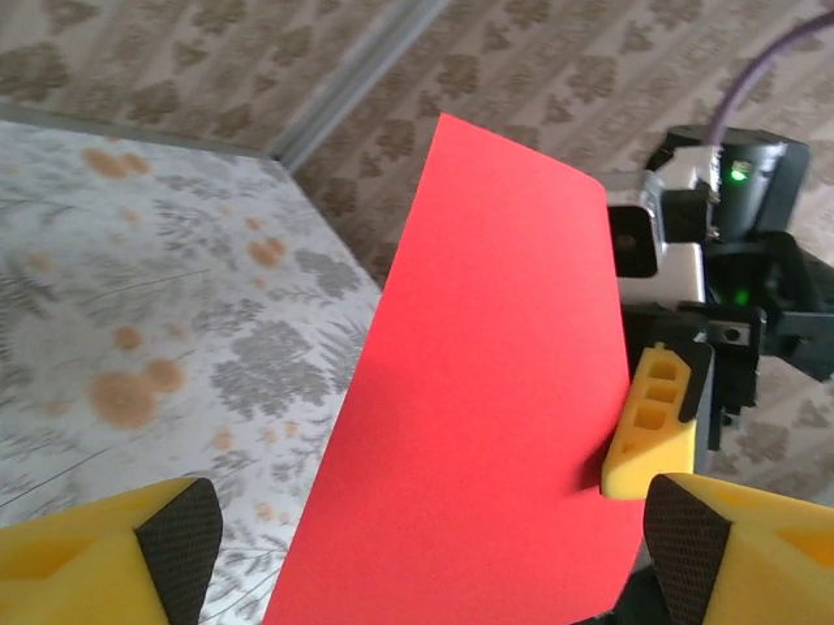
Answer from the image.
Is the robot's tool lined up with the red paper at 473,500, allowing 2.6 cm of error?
no

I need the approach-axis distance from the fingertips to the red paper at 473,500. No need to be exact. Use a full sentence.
In the gripper's forward direction, the gap from the tips to the red paper at 473,500 measures 0.05 m.

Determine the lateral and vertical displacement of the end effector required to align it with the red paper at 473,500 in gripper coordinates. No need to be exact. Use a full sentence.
In the gripper's own frame, pointing the fingers straight at the red paper at 473,500 calls for a shift of 0.01 m to the right and 0.05 m down.

